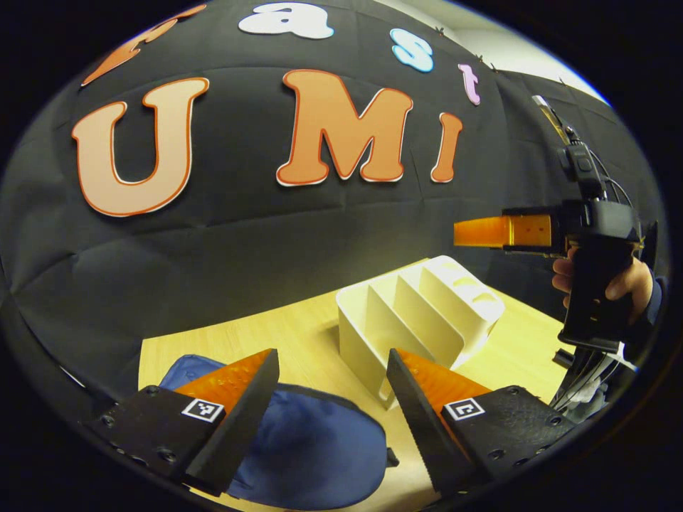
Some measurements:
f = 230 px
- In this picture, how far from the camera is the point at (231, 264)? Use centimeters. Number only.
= 50.5
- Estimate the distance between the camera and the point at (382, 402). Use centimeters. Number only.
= 35.3
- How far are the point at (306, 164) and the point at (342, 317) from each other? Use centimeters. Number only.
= 36.8
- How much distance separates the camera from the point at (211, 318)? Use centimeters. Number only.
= 55.1
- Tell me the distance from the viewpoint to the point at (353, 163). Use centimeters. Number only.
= 50.3
